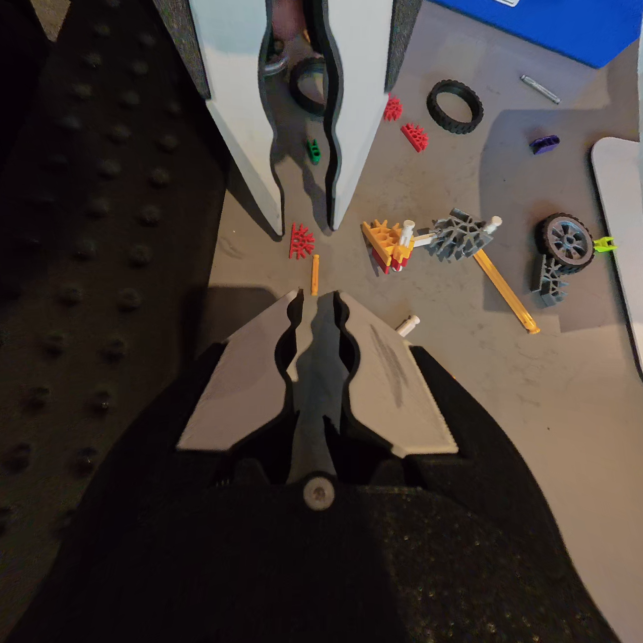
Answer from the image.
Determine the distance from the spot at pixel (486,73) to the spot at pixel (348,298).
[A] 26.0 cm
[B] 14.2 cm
[A] 26.0 cm
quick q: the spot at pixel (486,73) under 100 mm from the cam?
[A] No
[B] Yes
[A] No
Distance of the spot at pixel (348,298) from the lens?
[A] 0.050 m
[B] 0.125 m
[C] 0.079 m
[B] 0.125 m
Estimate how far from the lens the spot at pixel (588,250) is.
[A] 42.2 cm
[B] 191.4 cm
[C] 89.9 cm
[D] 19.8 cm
[D] 19.8 cm
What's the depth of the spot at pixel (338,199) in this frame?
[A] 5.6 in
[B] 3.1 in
[A] 5.6 in
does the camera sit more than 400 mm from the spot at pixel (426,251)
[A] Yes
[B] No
[B] No
